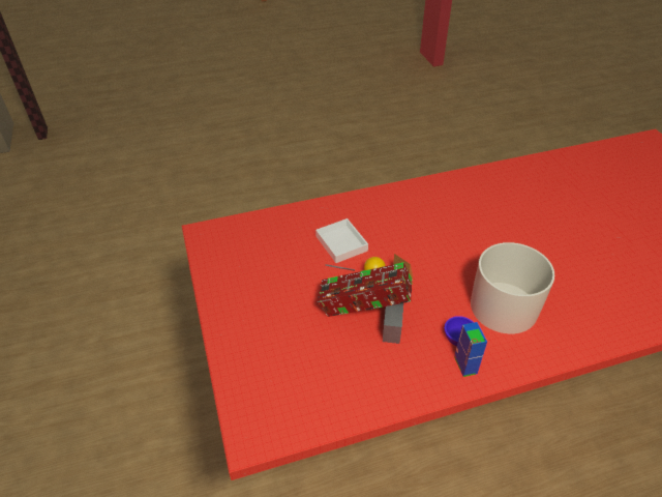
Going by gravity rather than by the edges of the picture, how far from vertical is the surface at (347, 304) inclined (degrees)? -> Roughly 0°
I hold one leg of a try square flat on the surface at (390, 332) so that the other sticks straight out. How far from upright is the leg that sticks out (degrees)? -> Roughly 90°
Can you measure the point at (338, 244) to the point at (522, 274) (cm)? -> Roughly 37 cm
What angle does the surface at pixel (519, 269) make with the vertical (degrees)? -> Roughly 1°
